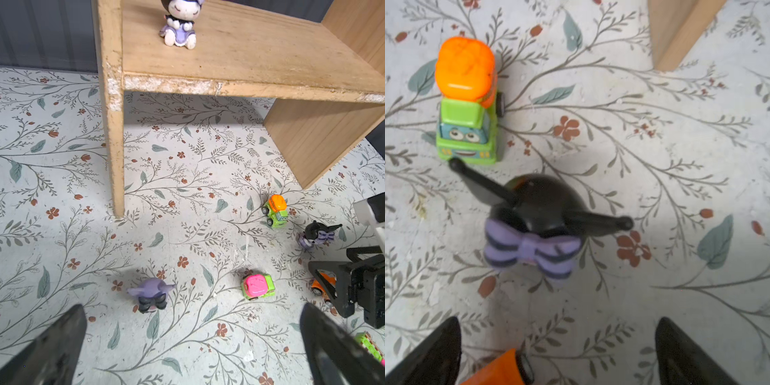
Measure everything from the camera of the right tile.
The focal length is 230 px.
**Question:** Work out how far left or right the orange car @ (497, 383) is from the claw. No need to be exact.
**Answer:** left by 2 cm

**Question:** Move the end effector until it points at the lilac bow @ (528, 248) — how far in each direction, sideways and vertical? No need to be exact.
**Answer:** left by 1 cm and up by 4 cm

